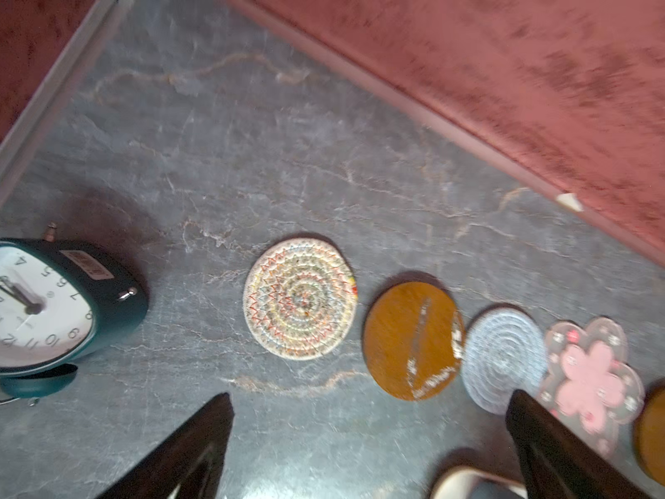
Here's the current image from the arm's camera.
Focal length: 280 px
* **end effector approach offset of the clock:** 0.083 meters
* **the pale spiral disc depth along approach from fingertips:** 0.156 meters
